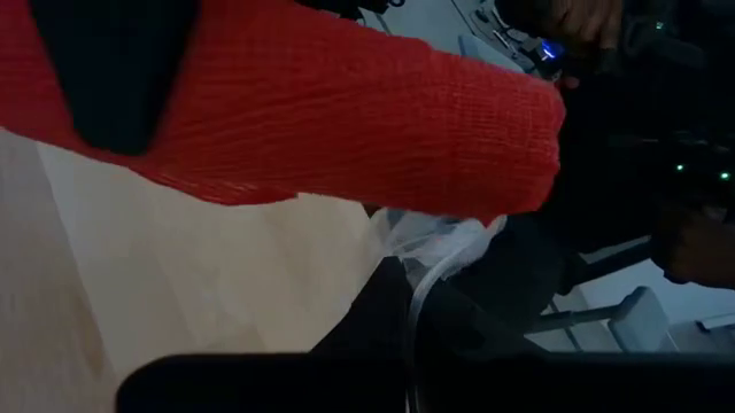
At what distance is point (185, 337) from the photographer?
23.4 cm

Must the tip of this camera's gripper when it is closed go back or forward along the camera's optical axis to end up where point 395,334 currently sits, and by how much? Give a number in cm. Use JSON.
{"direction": "back", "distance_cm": 4.6}

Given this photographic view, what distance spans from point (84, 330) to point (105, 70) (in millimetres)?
199

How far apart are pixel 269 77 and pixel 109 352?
210 mm

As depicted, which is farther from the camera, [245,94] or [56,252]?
[56,252]

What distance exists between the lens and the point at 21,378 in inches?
7.14

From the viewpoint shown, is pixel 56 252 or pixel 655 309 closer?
pixel 56 252

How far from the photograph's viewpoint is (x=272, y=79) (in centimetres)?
7.6

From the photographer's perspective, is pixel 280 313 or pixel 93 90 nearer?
pixel 93 90

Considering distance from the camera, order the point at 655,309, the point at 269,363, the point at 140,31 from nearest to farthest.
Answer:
the point at 269,363
the point at 140,31
the point at 655,309

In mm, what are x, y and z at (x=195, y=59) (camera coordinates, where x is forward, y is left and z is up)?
(75, 35, 31)

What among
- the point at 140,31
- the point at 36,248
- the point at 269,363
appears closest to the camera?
the point at 269,363

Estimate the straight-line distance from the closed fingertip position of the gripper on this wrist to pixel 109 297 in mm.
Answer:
200

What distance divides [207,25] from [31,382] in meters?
0.212

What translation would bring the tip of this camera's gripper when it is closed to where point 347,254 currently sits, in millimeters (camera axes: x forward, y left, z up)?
(245, 32, -22)

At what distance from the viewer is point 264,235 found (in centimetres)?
30.6

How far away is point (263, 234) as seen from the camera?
0.305 m

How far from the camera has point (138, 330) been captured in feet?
0.720

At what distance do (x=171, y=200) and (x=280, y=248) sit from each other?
90 millimetres

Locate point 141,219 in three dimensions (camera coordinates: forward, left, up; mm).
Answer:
(250, 154, -6)

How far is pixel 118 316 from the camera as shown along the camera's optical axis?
0.713 ft

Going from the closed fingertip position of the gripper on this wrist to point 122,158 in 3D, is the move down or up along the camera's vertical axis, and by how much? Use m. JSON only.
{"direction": "up", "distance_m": 0.030}

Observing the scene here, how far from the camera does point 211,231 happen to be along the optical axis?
278mm

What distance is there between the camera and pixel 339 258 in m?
0.345

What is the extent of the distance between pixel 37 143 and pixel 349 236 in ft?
0.793

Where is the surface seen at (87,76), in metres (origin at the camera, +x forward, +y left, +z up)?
(0.067, 0.052, 0.025)

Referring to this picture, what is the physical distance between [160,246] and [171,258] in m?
0.011
